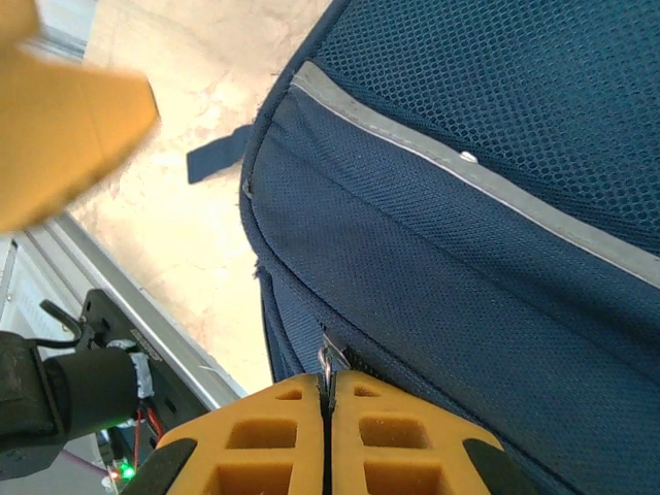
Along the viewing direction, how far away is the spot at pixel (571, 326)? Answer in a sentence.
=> The camera is separated from the spot at pixel (571, 326) by 87 millimeters.
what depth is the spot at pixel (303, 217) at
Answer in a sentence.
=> Measured from the camera, the spot at pixel (303, 217) is 113 millimeters away.
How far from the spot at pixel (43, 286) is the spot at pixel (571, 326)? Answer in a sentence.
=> In the real scene, the spot at pixel (571, 326) and the spot at pixel (43, 286) are separated by 532 millimeters, point to point.
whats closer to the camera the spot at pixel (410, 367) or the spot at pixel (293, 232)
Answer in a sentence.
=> Comparing the spot at pixel (410, 367) and the spot at pixel (293, 232), the smaller distance from the camera belongs to the spot at pixel (410, 367).
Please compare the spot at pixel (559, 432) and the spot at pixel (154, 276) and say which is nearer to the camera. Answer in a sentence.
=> Of the spot at pixel (559, 432) and the spot at pixel (154, 276), the lower depth value goes to the spot at pixel (559, 432).
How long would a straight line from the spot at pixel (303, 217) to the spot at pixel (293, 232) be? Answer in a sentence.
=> A straight line from the spot at pixel (303, 217) to the spot at pixel (293, 232) would be 5 millimeters long.
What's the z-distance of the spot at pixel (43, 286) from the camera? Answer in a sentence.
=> The photo places the spot at pixel (43, 286) at a depth of 461 millimeters.
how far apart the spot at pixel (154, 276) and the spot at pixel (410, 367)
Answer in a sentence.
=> Measured point to point, the spot at pixel (154, 276) and the spot at pixel (410, 367) are 304 millimeters apart.
